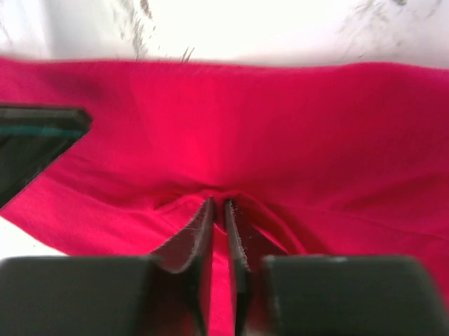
I'm aiming for the red cloth seen at x=331, y=154: left or right from here?
Right.
